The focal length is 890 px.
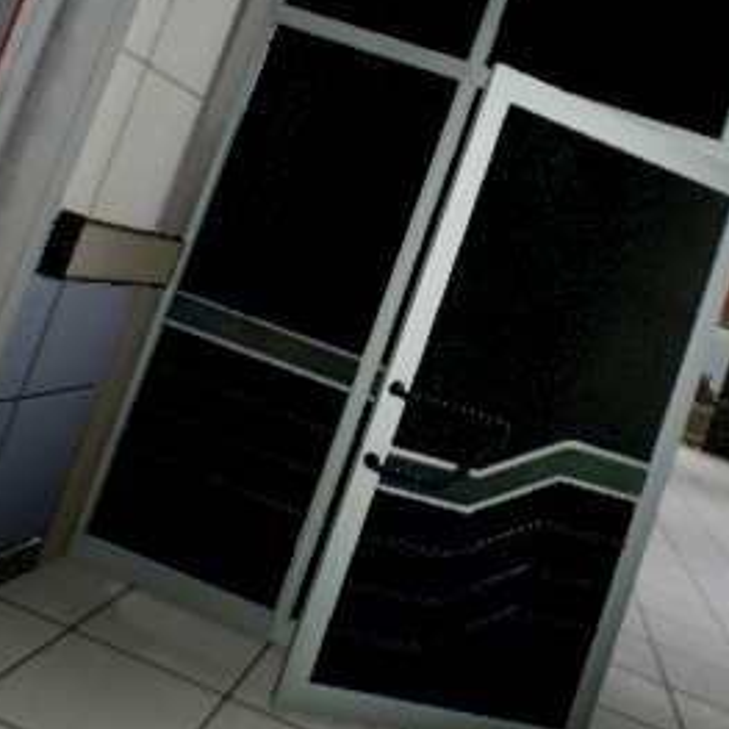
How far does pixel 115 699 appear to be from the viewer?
8.46 ft

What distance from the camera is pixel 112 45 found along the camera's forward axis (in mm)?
2230

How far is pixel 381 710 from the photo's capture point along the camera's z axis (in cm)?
286

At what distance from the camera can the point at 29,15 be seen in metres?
2.23

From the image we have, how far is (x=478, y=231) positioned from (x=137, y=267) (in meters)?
1.08

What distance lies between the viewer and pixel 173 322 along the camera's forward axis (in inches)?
127

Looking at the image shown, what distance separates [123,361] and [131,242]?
1.68 feet

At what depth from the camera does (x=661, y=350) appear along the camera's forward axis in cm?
285

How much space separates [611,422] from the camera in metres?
2.86

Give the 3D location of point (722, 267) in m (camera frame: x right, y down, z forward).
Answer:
(1.19, -0.33, 2.83)

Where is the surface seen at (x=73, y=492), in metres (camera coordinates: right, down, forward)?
(-0.94, 0.38, 3.16)

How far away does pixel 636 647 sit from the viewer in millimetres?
4338

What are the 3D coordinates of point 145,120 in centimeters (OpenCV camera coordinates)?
(-65, -75, 262)

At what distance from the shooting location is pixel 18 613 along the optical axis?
112 inches

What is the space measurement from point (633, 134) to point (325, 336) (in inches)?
49.0
